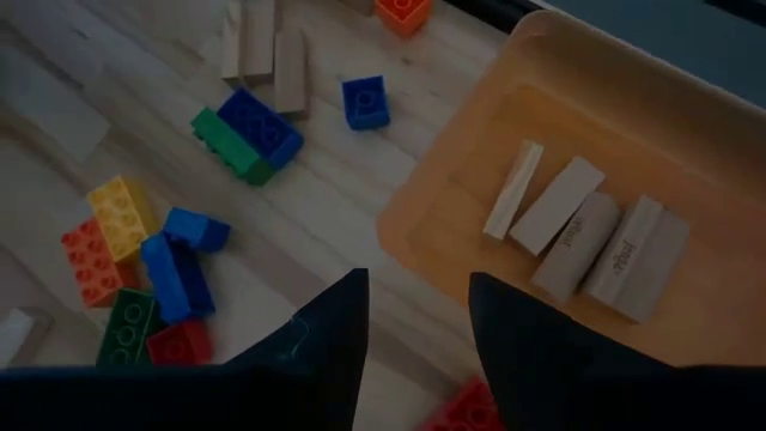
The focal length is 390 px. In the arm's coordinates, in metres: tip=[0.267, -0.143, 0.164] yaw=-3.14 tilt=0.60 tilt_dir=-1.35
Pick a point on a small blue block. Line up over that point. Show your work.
Small blue block: at (364, 102)
Spot straight below the gripper: (437, 297)
Offset right in the picture: about -0.052 m
Offset up in the picture: about 0.146 m
Picture right, in the arm's axes = (cos(yaw), sin(yaw)) = (cos(-3.14), sin(-3.14)) = (-1.000, -0.002)
Picture up, in the arm's axes = (-sin(yaw), cos(yaw)) = (0.002, -1.000)
Move = offset right * picture right + offset up * picture up = -0.052 * (-1.000, -0.002) + 0.146 * (0.002, -1.000) = (0.052, -0.146) m
Target = tip + move = (0.267, -0.143) + (0.052, -0.146) = (0.319, -0.289) m
Length of the move = sqrt(0.052^2 + (-0.146)^2) = 0.155 m
Lined up before the move (within 0.02 m)? 0.155 >= 0.02, so no
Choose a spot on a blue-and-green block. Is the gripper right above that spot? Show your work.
Blue-and-green block: at (249, 132)
Spot straight below the gripper: (437, 297)
Offset right in the picture: about -0.139 m
Offset up in the picture: about 0.122 m
Picture right, in the arm's axes = (cos(yaw), sin(yaw)) = (cos(-3.14), sin(-3.14)) = (-1.000, -0.002)
Picture up, in the arm's axes = (-sin(yaw), cos(yaw)) = (0.002, -1.000)
Move = offset right * picture right + offset up * picture up = -0.139 * (-1.000, -0.002) + 0.122 * (0.002, -1.000) = (0.139, -0.122) m
Target = tip + move = (0.267, -0.143) + (0.139, -0.122) = (0.406, -0.265) m
Length of the move = sqrt(0.139^2 + (-0.122)^2) = 0.185 m
Lined up (within 0.02 m)? 0.185 >= 0.02, so no
